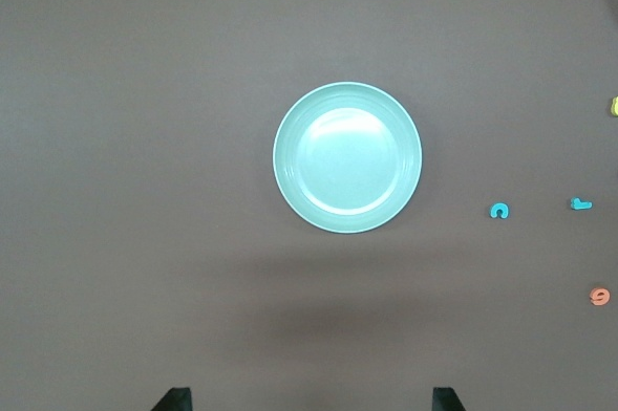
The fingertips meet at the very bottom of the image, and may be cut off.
Prompt: For a student exercise: find the displacement, in the gripper frame, from the fingertips to the green plate at pixel (x=346, y=157). Use centimeters.
Response: right by 2.0 centimetres; up by 14.3 centimetres; forward by 40.7 centimetres

